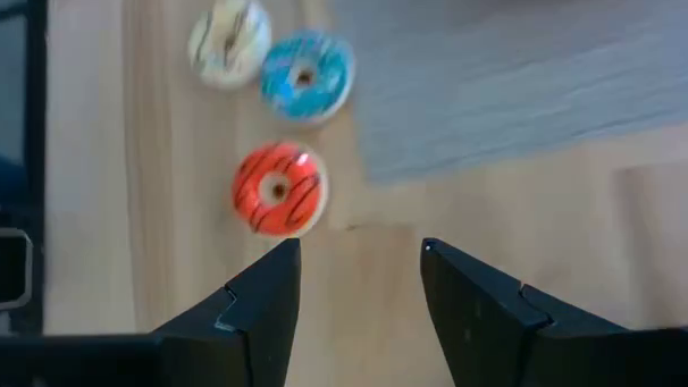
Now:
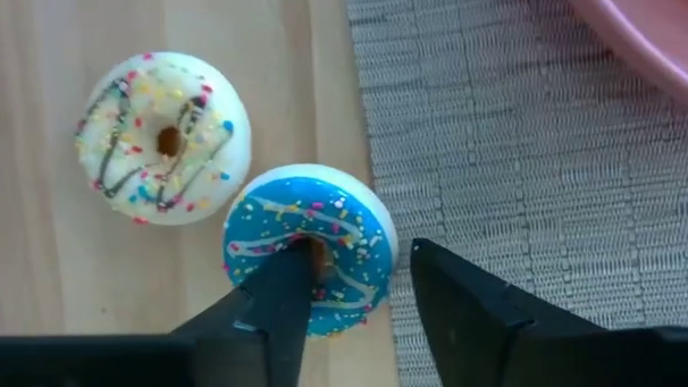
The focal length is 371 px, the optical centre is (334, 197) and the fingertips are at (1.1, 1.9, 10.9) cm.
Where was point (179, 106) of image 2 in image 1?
[235, 19]
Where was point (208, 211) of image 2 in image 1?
[247, 76]
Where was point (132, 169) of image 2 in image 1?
[212, 52]
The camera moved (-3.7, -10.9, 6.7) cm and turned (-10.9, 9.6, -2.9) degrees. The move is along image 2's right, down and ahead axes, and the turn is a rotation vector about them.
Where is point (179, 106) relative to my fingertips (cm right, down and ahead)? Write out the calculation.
Same point in image 1: (235, 19)
Lens distortion: small
With the camera's turn undone = (235, 19) rotated by (10.9, -9.6, 2.9) degrees = (160, -102)
Parallax in y = -102 − 106 = -208 px
Pixels from centre = -102 − 197 = -299 px
Depth = (focal length × move down − pixels from centre × move ahead) ÷ parallax = (371 × (-10.9) − (-299) × 6.7) ÷ (-208) = (-4043.9 − (-2003.3)) ÷ (-208) = -2040.6 ÷ (-208) = 9.8 cm
Right of the camera = (x − centre x) × depth ÷ focal length = (179 − 334) × 9.8 ÷ 371 = -4.1 cm
Down from the camera = (y − centre y) × depth ÷ focal length = (106 − 197) × 9.8 ÷ 371 = -2.4 cm
Offset = (right, down, depth) − fingertips = (-4.1, -2.4, 9.8) − (1.1, 1.9, 10.9) = (-5.2, -4.3, -1.1) cm
Between the fingers? no
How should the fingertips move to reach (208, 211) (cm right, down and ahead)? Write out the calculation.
Same point in image 1: (247, 76)
Lens distortion: small
With the camera's turn undone = (247, 76) rotated by (10.9, -9.6, 2.9) degrees = (176, -25)
Parallax in y = -25 − 211 = -236 px
Pixels from centre = -25 − 197 = -222 px
Depth = (focal length × move down − pixels from centre × move ahead) ÷ parallax = (371 × (-10.9) − (-222) × 6.7) ÷ (-236) = (-4043.9 − (-1487.4)) ÷ (-236) = -2556.5 ÷ (-236) = 10.8 cm
Right of the camera = (x − centre x) × depth ÷ focal length = (208 − 334) × 10.8 ÷ 371 = -3.7 cm
Down from the camera = (y − centre y) × depth ÷ focal length = (211 − 197) × 10.8 ÷ 371 = 0.4 cm
Offset = (right, down, depth) − fingertips = (-3.7, 0.4, 10.8) − (1.1, 1.9, 10.9) = (-4.8, -1.5, -0.1) cm
Between the fingers? maybe
